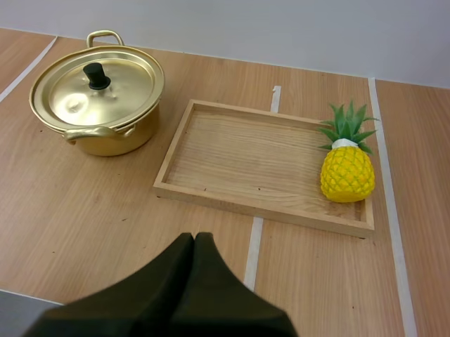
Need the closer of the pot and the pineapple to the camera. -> the pineapple
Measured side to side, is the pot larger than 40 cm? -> no
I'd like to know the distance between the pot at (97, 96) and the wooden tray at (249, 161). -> approx. 21.2 cm
